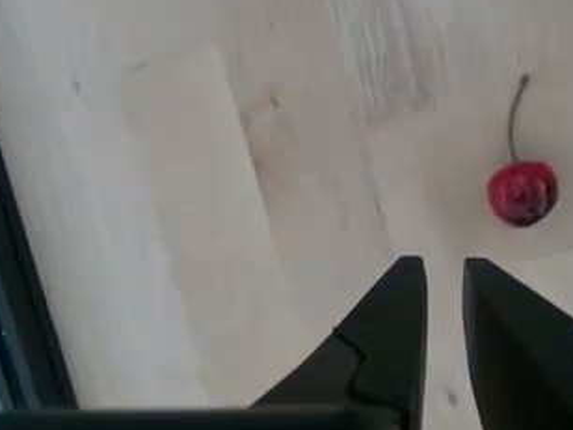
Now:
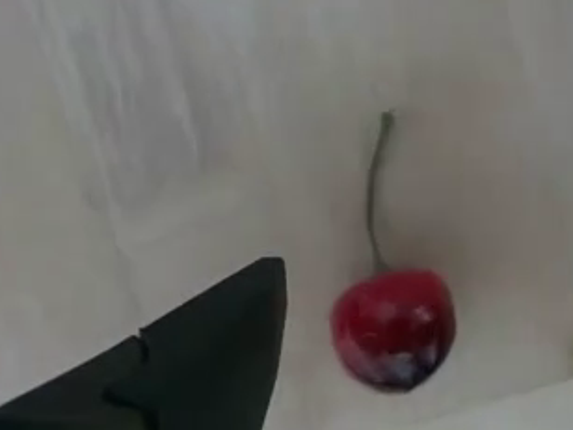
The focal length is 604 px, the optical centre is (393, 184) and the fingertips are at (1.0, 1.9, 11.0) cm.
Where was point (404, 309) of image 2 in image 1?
[529, 182]
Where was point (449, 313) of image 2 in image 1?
[554, 185]
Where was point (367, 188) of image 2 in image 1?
[510, 116]
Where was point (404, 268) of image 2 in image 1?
[527, 165]
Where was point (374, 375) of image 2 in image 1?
[509, 214]
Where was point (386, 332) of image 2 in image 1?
[518, 191]
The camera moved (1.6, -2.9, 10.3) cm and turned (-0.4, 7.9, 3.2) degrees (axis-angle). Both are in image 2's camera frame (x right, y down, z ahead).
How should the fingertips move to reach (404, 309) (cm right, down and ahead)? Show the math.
Same point in image 1: (529, 182)
Lens distortion: small
With the camera's turn undone = (529, 182) rotated by (0.4, -7.9, -3.2) degrees = (443, 173)
Disparity in y = 173 - 309 = -136 px
Pixels from centre = 173 - 184 = -11 px
Depth = (focal length × move down - pixels from centre × move ahead) / disparity = (604 × (-2.9) - (-11) × 10.3) / (-136) = (-1751.6 - (-113.3)) / (-136) = -1638.3 / (-136) = 12.0 cm
Right of the camera = (x - centre x) × depth / focal length = (404 - 393) × 12.0 / 604 = 0.2 cm
Down from the camera = (y - centre y) × depth / focal length = (309 - 184) × 12.0 / 604 = 2.5 cm
From the fingertips = (right, down, depth) - fingertips = (0.2, 2.5, 12.0) - (1.0, 1.9, 11.0) = (-0.8, 0.6, 1.0) cm
Between the fingers? maybe
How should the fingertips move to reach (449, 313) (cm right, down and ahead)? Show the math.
Same point in image 1: (554, 185)
Lens distortion: small
With the camera's turn undone = (554, 185) rotated by (0.4, -7.9, -3.2) degrees = (467, 174)
Disparity in y = 174 - 313 = -139 px
Pixels from centre = 174 - 184 = -10 px
Depth = (focal length × move down - pixels from centre × move ahead) / disparity = (604 × (-2.9) - (-10) × 10.3) / (-139) = (-1751.6 - (-103)) / (-139) = -1648.6 / (-139) = 11.9 cm
Right of the camera = (x - centre x) × depth / focal length = (449 - 393) × 11.9 / 604 = 1.1 cm
Down from the camera = (y - centre y) × depth / focal length = (313 - 184) × 11.9 / 604 = 2.5 cm
From the fingertips = (right, down, depth) - fingertips = (1.1, 2.5, 11.9) - (1.0, 1.9, 11.0) = (0.1, 0.6, 0.9) cm
Between the fingers? maybe
